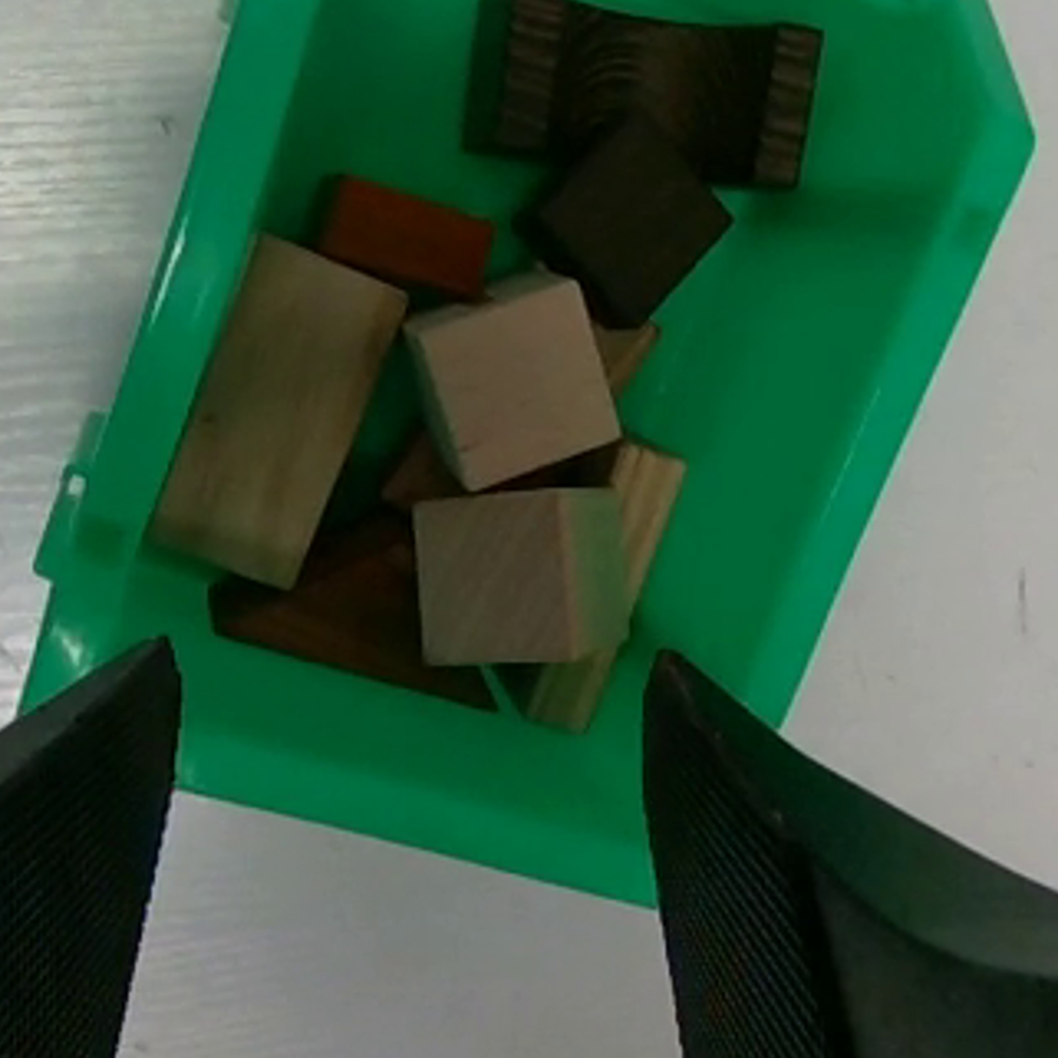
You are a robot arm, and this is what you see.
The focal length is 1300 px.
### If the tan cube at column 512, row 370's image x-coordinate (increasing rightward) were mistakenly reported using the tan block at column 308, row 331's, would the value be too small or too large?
too small

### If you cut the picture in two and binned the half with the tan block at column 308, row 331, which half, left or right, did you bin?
left

